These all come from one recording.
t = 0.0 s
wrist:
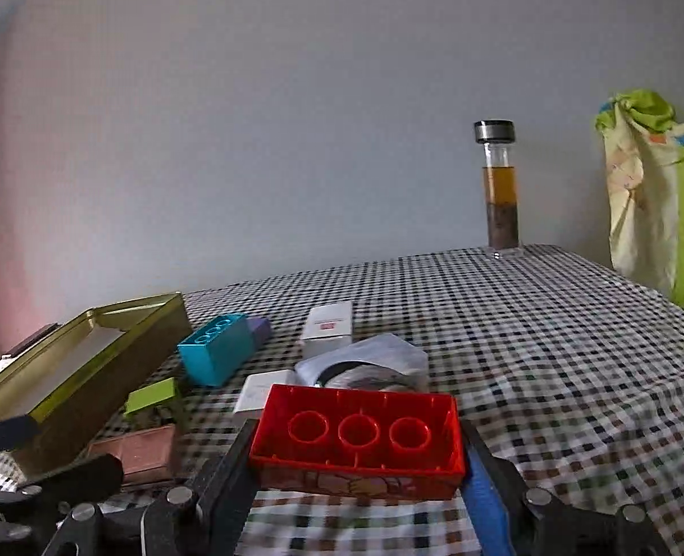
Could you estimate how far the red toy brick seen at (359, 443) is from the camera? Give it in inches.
Around 3.8 inches
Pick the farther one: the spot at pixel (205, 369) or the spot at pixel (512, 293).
The spot at pixel (512, 293)
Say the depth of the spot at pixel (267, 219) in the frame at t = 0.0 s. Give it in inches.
Around 20.8 inches
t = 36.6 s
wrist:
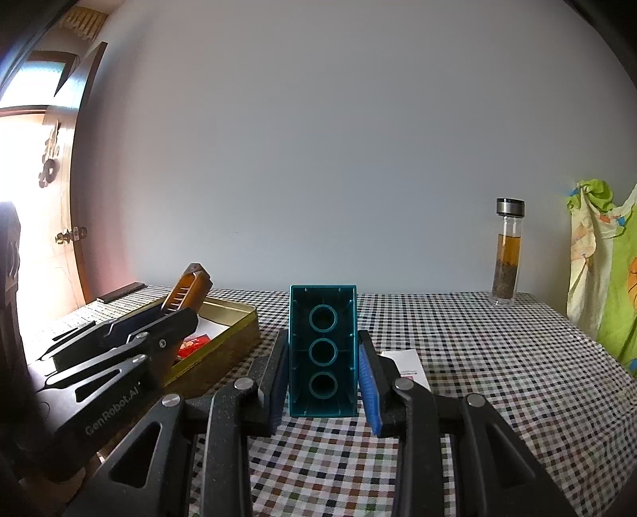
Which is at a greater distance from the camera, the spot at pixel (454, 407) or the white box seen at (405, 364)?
The white box seen at (405, 364)
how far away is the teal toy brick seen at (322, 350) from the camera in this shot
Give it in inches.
Around 4.6 inches
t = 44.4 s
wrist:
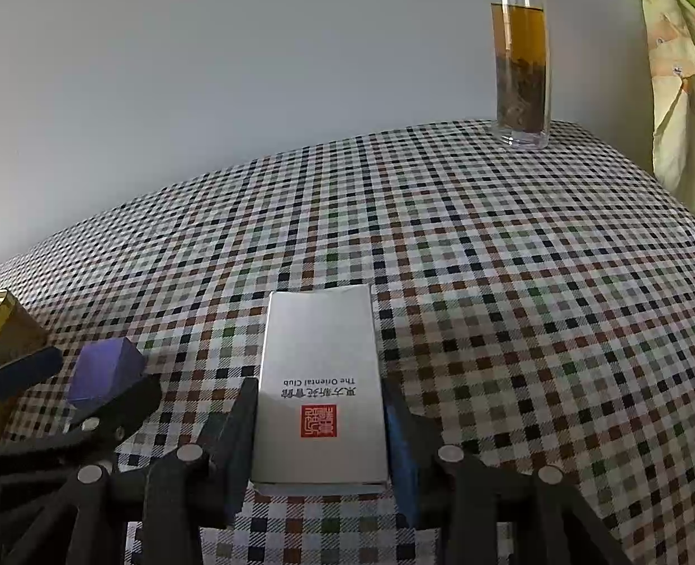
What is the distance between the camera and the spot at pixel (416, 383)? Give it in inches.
Around 5.0 inches
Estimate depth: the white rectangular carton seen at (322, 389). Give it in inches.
Around 3.8 inches
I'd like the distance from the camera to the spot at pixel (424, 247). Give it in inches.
Around 7.1 inches
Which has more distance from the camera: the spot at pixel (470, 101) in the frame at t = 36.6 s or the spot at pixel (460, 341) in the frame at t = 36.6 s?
The spot at pixel (470, 101) in the frame at t = 36.6 s
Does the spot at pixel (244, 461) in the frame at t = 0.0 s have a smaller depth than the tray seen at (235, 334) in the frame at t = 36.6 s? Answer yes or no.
Yes
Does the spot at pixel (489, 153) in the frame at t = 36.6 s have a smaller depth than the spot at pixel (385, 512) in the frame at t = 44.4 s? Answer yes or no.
No
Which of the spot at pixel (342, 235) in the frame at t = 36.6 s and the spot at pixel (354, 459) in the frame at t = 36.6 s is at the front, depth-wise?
The spot at pixel (354, 459) in the frame at t = 36.6 s
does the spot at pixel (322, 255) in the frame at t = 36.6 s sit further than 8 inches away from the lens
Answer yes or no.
Yes
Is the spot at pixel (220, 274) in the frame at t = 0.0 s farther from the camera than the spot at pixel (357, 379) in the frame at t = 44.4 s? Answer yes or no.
Yes
